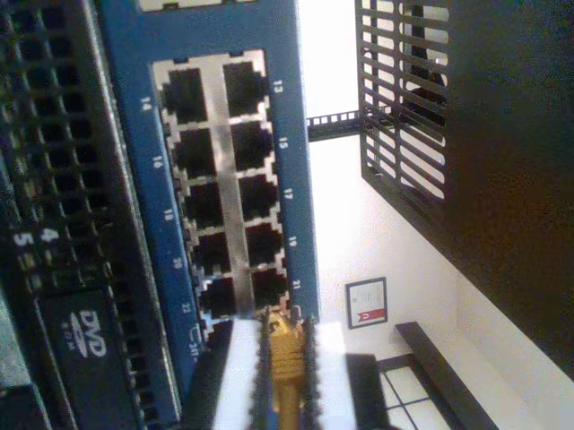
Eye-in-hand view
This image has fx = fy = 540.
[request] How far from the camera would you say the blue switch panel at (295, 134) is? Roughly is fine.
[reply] 5 in.
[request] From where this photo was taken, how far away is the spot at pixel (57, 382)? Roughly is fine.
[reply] 5 in.
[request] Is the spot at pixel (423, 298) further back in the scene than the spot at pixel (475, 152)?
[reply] Yes.
